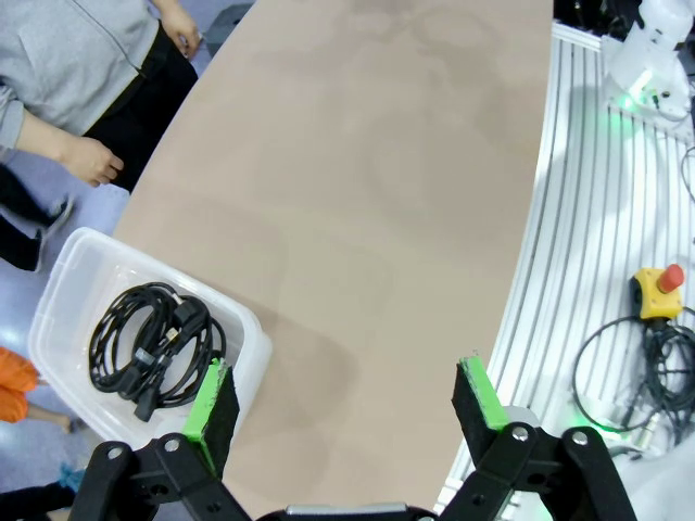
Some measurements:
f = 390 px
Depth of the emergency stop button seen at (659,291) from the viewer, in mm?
about 479 mm
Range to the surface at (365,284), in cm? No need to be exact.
about 48 cm
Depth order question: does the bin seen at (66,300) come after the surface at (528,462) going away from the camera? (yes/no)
yes
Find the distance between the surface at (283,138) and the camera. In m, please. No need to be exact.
about 0.57 m
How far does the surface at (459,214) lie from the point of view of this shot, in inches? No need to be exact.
about 19 in
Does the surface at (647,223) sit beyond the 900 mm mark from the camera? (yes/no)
no
